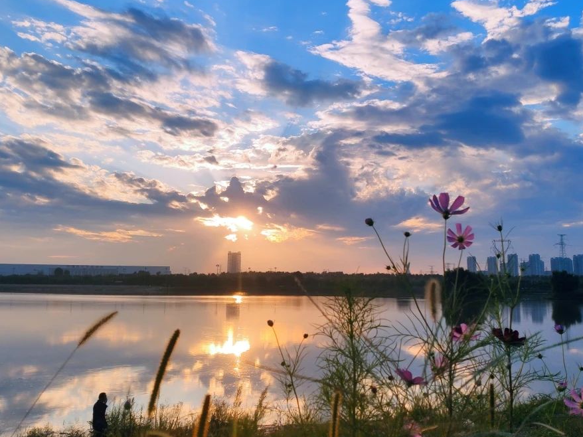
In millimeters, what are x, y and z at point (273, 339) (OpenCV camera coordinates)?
(-636, 4240, 21372)

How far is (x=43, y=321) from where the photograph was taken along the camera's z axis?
31.1 metres

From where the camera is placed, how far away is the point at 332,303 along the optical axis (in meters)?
2.94

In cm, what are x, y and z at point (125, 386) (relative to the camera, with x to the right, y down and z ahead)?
(-376, 381, 1394)

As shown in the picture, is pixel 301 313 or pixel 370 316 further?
pixel 301 313

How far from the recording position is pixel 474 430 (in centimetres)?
205

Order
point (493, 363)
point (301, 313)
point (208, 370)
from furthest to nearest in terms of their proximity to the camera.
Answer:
point (301, 313) > point (208, 370) > point (493, 363)

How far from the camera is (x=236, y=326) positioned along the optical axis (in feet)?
96.4

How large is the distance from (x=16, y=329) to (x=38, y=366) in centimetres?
1091

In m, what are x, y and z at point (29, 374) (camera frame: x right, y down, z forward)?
(-6.74, 4.01, 15.80)

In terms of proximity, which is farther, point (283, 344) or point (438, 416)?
point (283, 344)

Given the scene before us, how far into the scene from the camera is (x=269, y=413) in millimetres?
10040

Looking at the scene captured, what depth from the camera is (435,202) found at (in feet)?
8.37

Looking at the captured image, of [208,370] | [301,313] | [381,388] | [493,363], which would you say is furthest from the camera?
[301,313]

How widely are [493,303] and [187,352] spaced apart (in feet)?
59.7

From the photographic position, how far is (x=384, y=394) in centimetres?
278

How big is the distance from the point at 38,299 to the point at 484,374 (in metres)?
58.5

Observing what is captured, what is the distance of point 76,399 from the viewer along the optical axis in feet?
43.1

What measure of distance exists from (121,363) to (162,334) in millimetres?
7784

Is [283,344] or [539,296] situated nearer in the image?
[283,344]

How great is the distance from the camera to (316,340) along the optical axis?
19395 mm

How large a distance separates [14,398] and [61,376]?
10.5ft

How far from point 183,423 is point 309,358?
910 cm
